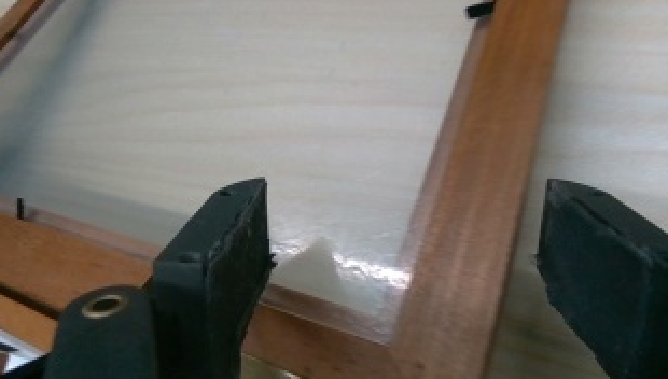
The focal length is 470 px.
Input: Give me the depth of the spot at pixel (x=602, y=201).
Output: 8.0 cm
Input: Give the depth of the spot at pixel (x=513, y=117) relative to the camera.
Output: 10.3 cm
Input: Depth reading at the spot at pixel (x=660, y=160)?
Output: 12.1 cm
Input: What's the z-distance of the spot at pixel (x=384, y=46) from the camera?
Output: 17.1 cm
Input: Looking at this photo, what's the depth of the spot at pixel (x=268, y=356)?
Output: 9.5 cm
